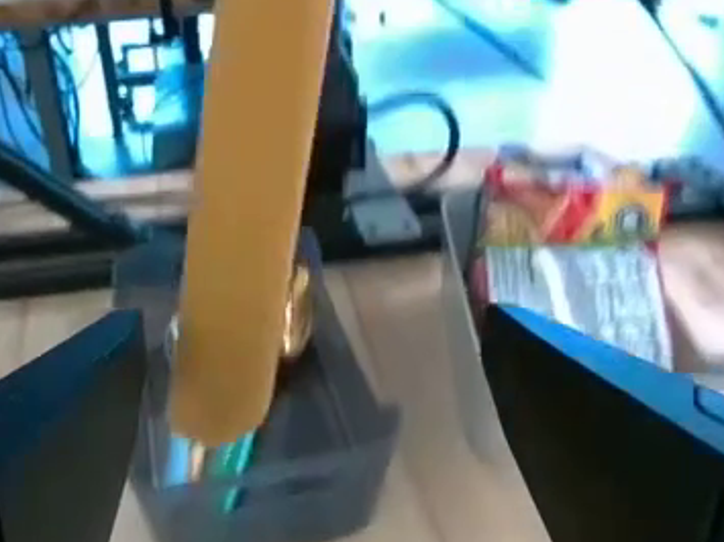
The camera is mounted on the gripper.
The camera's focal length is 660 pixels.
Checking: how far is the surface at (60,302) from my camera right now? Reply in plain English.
Around 50.7 cm.
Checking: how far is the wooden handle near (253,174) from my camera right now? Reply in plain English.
Around 8.1 cm.
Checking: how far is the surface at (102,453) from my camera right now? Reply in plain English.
Around 8.4 cm.
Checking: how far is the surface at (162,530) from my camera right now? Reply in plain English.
Around 33.0 cm.
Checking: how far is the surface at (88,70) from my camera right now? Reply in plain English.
Around 242.3 cm.
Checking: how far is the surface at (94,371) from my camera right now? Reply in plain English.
Around 8.0 cm.
